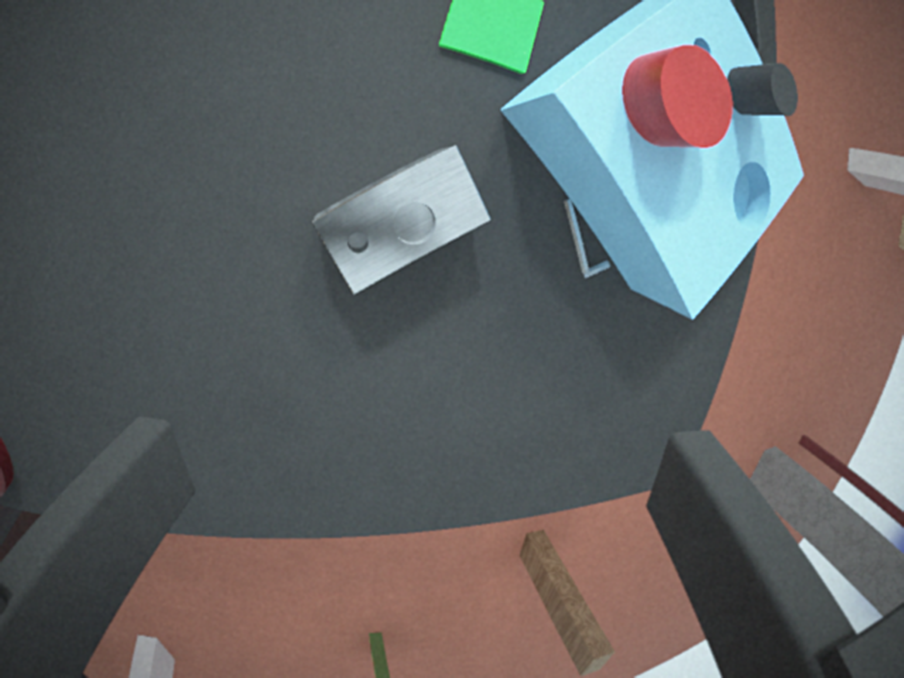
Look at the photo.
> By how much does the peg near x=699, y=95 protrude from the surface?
Roughly 2.8 cm
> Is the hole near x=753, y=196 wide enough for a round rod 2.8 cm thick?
Yes
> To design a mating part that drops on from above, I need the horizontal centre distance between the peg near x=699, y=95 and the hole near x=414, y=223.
Roughly 13.5 cm
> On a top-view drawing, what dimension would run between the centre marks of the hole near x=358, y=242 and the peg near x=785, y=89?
Roughly 23.4 cm
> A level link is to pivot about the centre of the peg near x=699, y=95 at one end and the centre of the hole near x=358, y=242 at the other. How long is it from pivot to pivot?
Roughly 16.2 cm
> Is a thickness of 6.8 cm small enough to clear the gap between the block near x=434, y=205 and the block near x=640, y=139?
No
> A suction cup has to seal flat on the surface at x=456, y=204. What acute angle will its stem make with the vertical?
Roughly 0°
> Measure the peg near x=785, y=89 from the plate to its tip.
Roughly 3.3 cm
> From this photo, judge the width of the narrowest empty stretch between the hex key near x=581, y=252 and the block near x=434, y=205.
Roughly 6.0 cm
